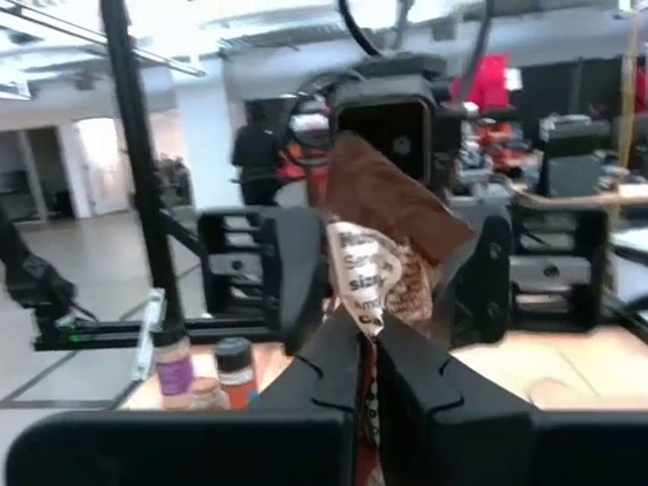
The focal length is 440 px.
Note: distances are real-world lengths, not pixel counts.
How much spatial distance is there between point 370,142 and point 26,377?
3054mm

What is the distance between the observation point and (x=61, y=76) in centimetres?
469.8

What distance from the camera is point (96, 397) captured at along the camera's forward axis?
225.1cm

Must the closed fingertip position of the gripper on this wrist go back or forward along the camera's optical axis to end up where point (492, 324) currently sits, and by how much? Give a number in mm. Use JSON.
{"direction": "forward", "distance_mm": 78}

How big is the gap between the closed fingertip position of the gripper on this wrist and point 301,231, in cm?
8.9

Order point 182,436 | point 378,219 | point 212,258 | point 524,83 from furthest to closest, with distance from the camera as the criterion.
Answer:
point 524,83 > point 212,258 > point 378,219 > point 182,436

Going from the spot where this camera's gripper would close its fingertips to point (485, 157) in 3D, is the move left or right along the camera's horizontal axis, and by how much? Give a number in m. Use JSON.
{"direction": "right", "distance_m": 0.799}

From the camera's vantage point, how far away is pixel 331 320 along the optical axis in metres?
0.093

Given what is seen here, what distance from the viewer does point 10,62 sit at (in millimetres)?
4571

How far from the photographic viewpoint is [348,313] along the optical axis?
9.7 cm

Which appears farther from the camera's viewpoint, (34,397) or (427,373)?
(34,397)

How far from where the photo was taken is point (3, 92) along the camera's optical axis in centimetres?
462.0

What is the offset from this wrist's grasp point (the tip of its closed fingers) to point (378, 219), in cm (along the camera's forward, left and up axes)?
(1.1, -0.6, 2.6)

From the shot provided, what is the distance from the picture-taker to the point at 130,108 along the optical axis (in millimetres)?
663

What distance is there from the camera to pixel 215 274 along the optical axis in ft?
0.763

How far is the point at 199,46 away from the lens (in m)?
4.768

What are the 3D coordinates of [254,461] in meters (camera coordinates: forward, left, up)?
(0.035, 0.006, -0.018)

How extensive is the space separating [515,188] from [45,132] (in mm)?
4889

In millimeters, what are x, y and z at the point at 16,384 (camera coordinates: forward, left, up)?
(2451, 1766, -811)

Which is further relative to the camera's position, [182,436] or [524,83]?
[524,83]

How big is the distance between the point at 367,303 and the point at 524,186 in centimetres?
245.1

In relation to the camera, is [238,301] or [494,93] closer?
[238,301]

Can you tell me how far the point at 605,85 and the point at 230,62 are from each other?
3.770 meters

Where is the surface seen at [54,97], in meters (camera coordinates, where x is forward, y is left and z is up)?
(4.727, 2.968, 1.598)

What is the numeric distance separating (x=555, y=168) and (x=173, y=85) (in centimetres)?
420.2

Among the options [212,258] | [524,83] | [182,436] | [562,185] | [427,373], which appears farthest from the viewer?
[524,83]

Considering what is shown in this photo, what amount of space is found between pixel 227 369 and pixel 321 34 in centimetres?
496.5
